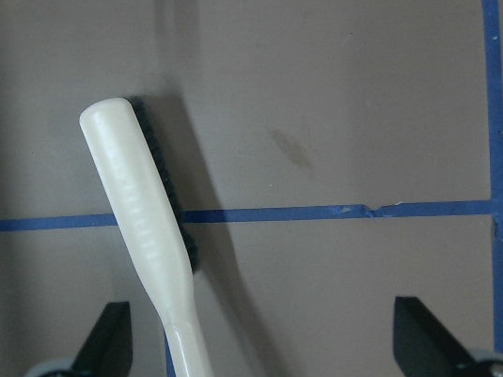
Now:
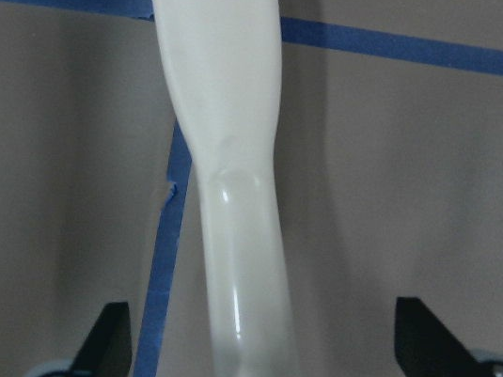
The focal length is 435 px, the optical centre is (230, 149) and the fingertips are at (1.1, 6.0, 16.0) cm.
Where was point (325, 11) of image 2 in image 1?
[222, 203]
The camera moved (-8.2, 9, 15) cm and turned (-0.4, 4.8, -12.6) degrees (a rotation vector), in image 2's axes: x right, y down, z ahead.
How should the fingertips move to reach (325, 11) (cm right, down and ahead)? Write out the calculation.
Match in image 1: (222, 203)
Lens distortion: small
With the camera's turn undone = (222, 203) rotated by (0.4, -4.8, 12.6) degrees = (174, 193)
Shift in y = 193 - 11 = 182 px
Pixels from centre = 193 - 149 = 44 px
Depth = (focal length · move down - pixels from centre · move ahead) / shift = (435 · 9 - 44 · 15) / 182 = (3915 - 660) / 182 = 3255 / 182 = 17.9 cm
Right of the camera = (x - centre x) · depth / focal length = (325 - 230) · 17.9 / 435 = 3.9 cm
Down from the camera = (y - centre y) · depth / focal length = (11 - 149) · 17.9 / 435 = -5.7 cm
Offset = (right, down, depth) - fingertips = (3.9, -5.7, 17.9) - (1.1, 6.0, 16.0) = (2.8, -11.7, 1.9) cm
Between the fingers? no
